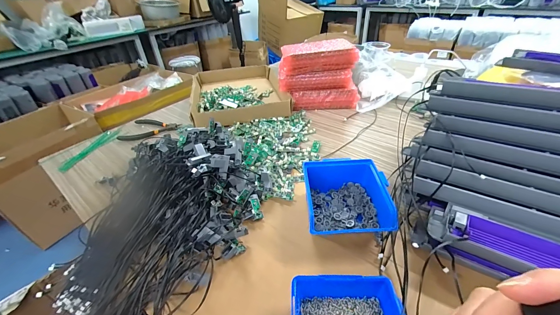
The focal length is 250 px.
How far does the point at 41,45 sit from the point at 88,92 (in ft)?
1.953

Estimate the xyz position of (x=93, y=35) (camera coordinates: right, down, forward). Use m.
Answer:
(-1.524, -0.996, 2.077)

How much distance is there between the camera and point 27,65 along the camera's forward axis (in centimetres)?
155.1

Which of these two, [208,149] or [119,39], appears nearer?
[208,149]

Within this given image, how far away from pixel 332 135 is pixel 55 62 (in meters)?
2.142

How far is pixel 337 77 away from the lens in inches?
28.32

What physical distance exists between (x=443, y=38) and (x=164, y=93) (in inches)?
96.48

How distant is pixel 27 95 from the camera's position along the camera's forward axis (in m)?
1.372

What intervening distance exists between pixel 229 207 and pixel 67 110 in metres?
1.373

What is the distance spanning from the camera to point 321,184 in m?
0.450

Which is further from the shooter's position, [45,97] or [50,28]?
[50,28]

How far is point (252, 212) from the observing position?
413 mm

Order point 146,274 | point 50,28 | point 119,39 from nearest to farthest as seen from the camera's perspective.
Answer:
point 146,274 < point 50,28 < point 119,39

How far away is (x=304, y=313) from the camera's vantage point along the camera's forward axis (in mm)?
286

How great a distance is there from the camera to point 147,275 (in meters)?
0.321

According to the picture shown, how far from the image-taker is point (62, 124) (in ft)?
4.503

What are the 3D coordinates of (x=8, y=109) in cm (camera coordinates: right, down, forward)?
(-139.5, -24.6, 130.5)

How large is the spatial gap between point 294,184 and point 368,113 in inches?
14.07

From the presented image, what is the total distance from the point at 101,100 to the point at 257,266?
1776mm

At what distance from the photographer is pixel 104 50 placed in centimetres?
223.2

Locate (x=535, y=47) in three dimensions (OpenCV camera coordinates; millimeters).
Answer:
(699, -301, 696)

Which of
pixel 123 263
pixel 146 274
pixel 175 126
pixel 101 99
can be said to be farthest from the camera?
pixel 101 99

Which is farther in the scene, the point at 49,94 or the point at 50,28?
the point at 50,28
